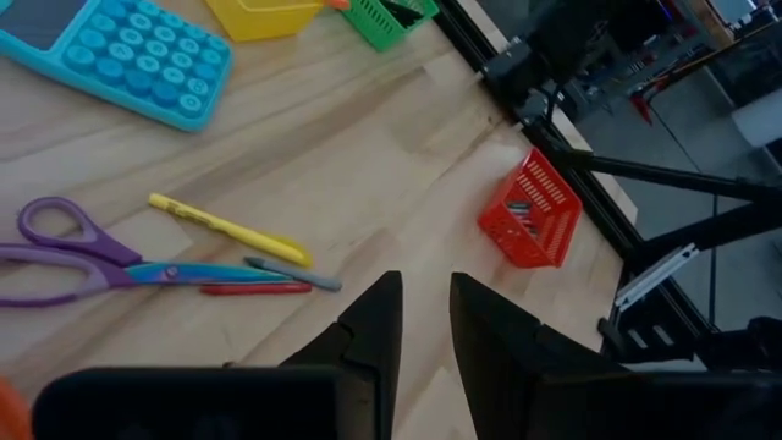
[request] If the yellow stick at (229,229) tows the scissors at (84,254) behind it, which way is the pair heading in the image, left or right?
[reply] right
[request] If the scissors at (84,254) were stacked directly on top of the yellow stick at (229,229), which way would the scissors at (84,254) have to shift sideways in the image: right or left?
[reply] right
